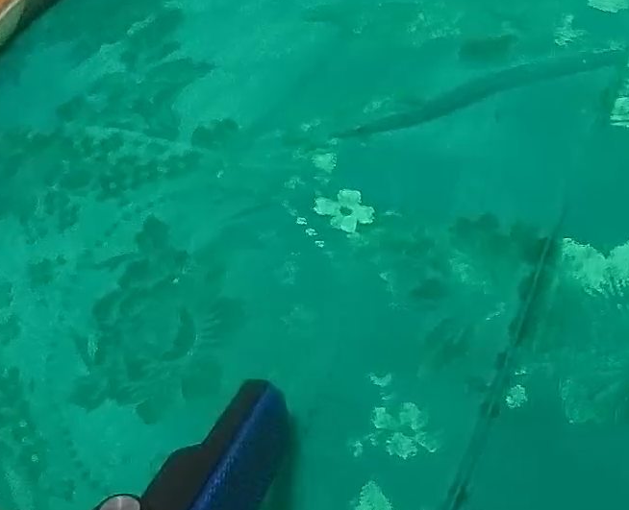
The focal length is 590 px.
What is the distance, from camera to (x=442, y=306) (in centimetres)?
12.9

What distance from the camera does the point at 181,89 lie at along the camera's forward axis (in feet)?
0.75

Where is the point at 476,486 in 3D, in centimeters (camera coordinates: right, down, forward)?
(2.9, 4.4, 10.3)

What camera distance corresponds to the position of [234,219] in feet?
0.56

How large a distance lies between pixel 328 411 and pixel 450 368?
0.03 meters

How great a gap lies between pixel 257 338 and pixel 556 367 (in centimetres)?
7.0

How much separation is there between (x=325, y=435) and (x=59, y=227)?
13.2 centimetres

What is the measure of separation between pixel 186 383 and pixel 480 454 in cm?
7.2

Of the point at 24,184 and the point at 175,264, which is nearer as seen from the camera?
the point at 175,264

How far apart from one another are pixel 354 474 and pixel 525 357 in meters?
0.04

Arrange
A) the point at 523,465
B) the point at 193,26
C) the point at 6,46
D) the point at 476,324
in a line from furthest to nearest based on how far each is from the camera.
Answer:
1. the point at 6,46
2. the point at 193,26
3. the point at 476,324
4. the point at 523,465

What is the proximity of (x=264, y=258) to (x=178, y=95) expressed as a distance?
0.10 metres

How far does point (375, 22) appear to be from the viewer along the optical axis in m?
0.21

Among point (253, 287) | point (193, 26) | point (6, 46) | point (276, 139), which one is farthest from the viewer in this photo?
point (6, 46)

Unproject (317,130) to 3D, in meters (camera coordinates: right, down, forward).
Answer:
(0.000, -0.038, 0.183)

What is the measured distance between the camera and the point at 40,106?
0.898ft

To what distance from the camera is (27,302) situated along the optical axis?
184mm

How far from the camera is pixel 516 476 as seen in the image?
3.99 inches

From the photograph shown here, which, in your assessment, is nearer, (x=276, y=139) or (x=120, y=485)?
(x=120, y=485)

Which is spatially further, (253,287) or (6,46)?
(6,46)

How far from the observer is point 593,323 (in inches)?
4.45

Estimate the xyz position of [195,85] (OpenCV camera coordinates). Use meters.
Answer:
(-0.049, -0.065, 0.226)

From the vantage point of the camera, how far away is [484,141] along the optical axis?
15.6cm
